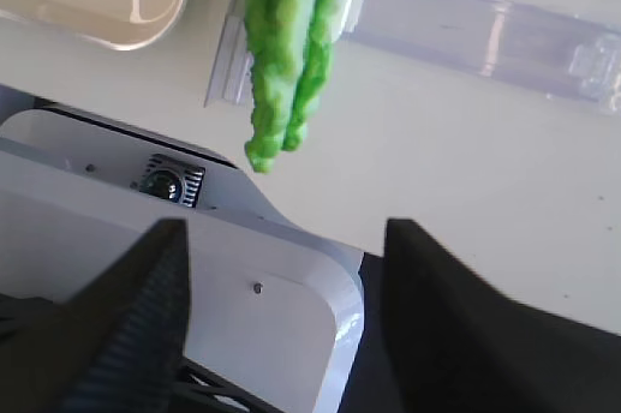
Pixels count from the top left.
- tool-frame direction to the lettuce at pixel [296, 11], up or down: up
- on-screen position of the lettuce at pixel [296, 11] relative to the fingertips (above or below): above
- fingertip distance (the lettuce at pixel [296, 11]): 0.063 m
